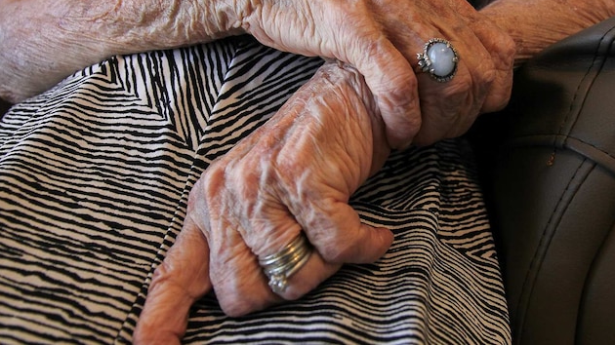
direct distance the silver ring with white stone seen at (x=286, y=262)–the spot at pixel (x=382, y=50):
8.4 cm
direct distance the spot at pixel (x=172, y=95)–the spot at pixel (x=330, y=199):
9.8 cm
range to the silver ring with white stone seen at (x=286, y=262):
26.4 cm
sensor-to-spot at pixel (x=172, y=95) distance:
33.2 cm
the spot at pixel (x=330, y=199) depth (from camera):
27.3 cm
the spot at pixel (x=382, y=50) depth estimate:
28.8 cm
